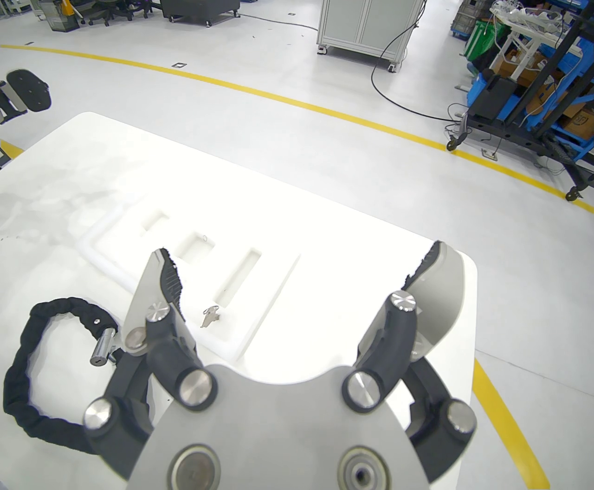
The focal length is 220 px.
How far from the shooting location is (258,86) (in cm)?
189.1

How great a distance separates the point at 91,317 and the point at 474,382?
1.237 m

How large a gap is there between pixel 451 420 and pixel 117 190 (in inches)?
22.05

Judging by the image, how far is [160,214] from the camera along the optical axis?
0.374 m

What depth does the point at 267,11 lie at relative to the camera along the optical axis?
3.299m

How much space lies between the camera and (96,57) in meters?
2.112

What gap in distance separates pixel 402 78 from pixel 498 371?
2.760m

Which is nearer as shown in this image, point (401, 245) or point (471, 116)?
point (401, 245)

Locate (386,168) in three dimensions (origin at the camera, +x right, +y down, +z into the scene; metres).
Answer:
(0.678, -0.463, 1.423)

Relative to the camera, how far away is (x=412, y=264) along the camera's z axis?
14.95 inches

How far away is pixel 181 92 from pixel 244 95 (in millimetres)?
507

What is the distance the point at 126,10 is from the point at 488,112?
4.606 metres

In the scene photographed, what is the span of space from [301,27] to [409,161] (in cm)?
292.5

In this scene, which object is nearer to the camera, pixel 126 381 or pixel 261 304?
pixel 126 381

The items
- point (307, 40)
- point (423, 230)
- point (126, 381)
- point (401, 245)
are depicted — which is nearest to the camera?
point (126, 381)

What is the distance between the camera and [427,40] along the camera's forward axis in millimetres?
3361

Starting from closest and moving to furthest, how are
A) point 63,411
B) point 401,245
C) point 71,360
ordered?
1. point 63,411
2. point 71,360
3. point 401,245

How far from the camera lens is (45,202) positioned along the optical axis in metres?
0.416

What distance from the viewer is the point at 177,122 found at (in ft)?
5.030

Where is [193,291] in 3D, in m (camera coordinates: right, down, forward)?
(-0.126, 0.074, 0.310)

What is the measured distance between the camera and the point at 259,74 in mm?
2023

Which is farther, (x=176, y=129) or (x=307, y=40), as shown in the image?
(x=307, y=40)

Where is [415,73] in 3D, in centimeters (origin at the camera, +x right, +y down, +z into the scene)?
(156.0, -194.7, 242.2)
